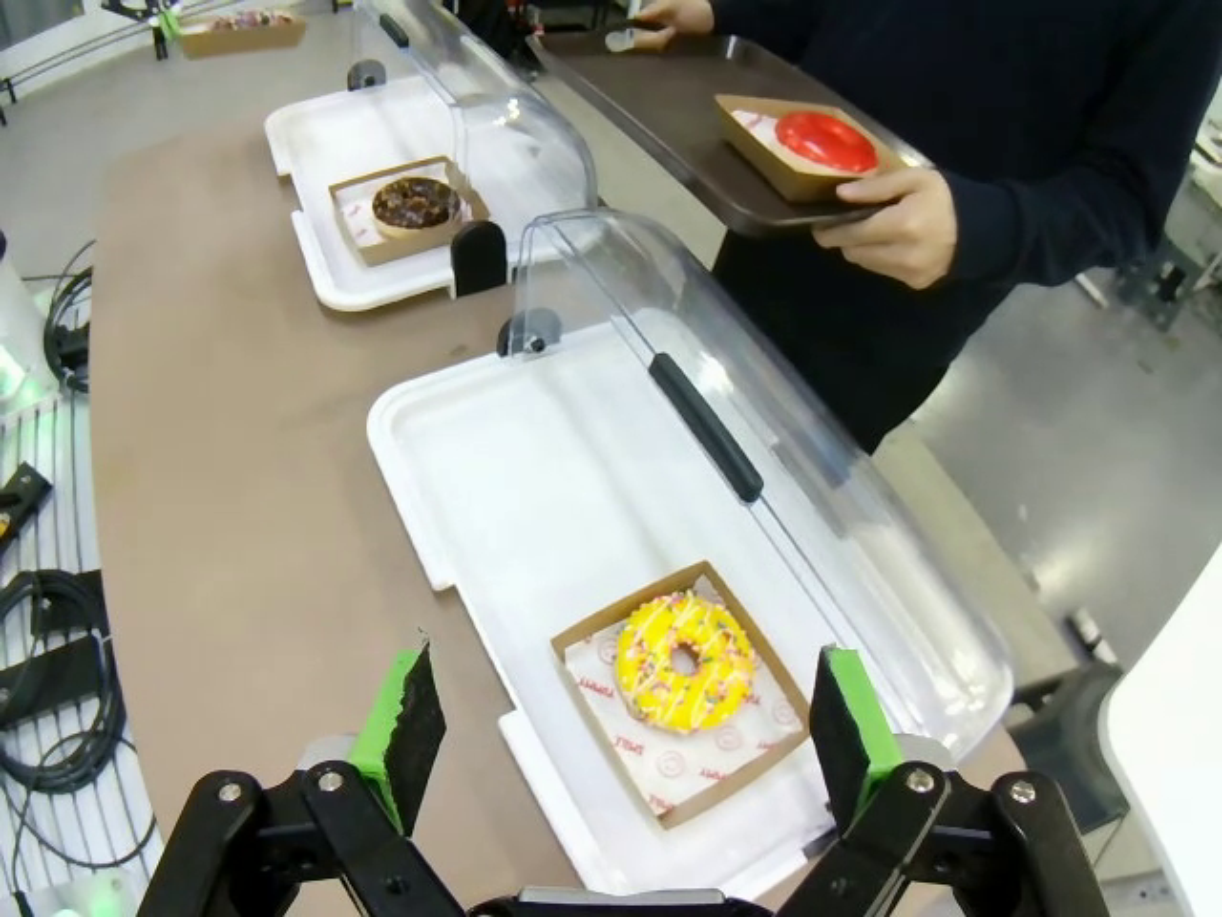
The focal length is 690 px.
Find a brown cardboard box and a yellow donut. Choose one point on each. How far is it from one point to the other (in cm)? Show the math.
Brown cardboard box: pixel (795, 176), depth: about 40.5 cm
Yellow donut: pixel (669, 698), depth: about 42.6 cm
Gap in the image plane: about 34.3 cm
Depth gap = 42.6 - 40.5 = 2.1 cm
Distance = sqrt(gap in the image plane^2 + depth gap^2) = sqrt(34.3^2 + 2.1^2) = 34.4 cm
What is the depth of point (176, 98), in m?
2.295
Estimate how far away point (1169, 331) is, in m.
2.525
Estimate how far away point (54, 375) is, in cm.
67.7
